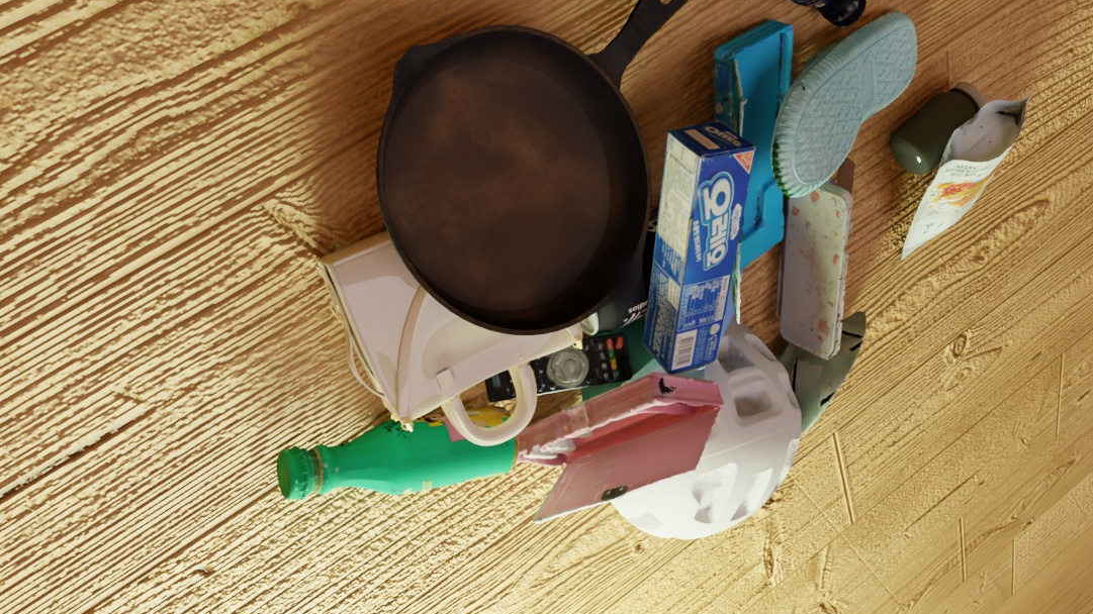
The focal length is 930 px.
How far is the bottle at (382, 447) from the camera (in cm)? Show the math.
Edge pixels: (278, 482), (515, 441)
Actual size: about 21.8 cm
Apparent size = sqrt((515 - 278)^2 + (482 - 441)^2) = 241 px
Depth = focal length * actual size / apparent size = 930 * 21.8 / 241 = 84.1 cm
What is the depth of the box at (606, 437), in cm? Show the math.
Edge pixels: (517, 460), (717, 384)
Actual size: about 20.4 cm
Apparent size = sqrt((717 - 517)^2 + (460 - 384)^2) = 214 px
Depth = focal length * actual size / apparent size = 930 * 20.4 / 214 = 88.7 cm
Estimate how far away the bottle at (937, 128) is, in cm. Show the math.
Edge pixels: (970, 84), (901, 166)
Actual size: about 12.2 cm
Apparent size = sqrt((970 - 901)^2 + (166 - 84)^2) = 107 px
Depth = focal length * actual size / apparent size = 930 * 12.2 / 107 = 106.0 cm
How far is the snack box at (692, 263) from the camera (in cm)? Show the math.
Edge pixels: (712, 121), (684, 371)
Actual size: about 21.9 cm
Apparent size = sqrt((712 - 684)^2 + (371 - 121)^2) = 252 px
Depth = focal length * actual size / apparent size = 930 * 21.9 / 252 = 80.8 cm
